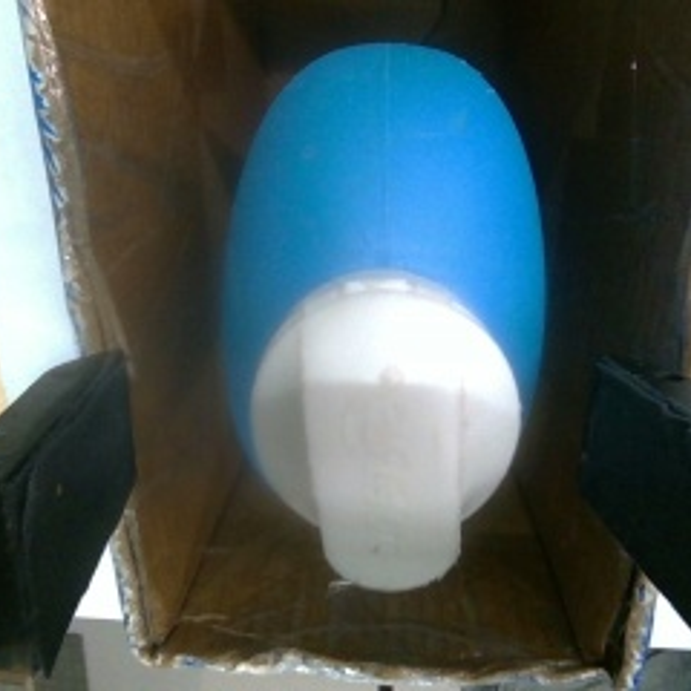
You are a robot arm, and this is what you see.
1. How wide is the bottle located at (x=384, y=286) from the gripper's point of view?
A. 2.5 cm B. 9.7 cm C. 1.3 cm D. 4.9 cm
D.
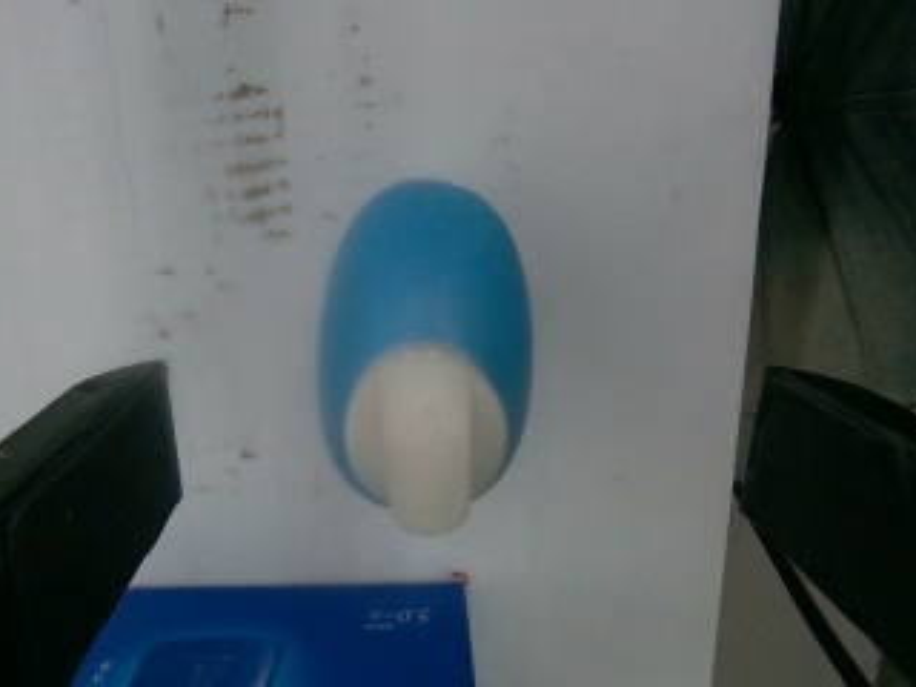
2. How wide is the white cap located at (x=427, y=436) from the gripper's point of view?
3.3 cm.
